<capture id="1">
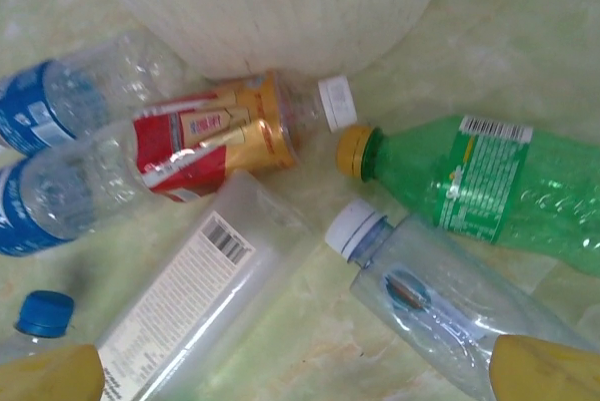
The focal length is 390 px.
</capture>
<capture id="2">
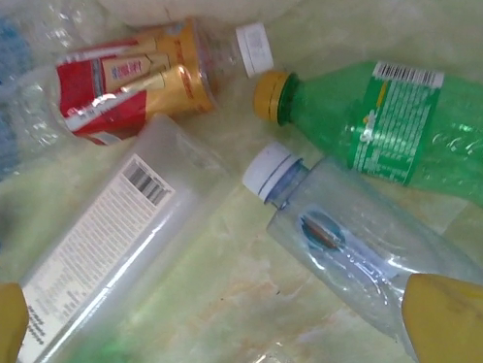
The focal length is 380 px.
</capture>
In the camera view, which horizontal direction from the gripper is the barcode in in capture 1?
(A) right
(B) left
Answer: A
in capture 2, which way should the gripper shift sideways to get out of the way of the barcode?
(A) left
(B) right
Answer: A
